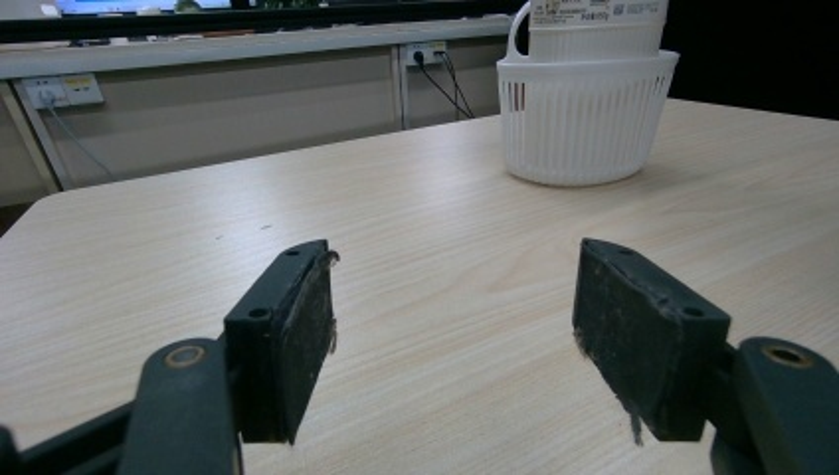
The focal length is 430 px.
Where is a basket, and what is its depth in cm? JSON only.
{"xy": [588, 119], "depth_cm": 31.9}
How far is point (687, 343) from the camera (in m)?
0.068
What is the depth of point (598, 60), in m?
0.314
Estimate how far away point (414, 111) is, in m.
1.781
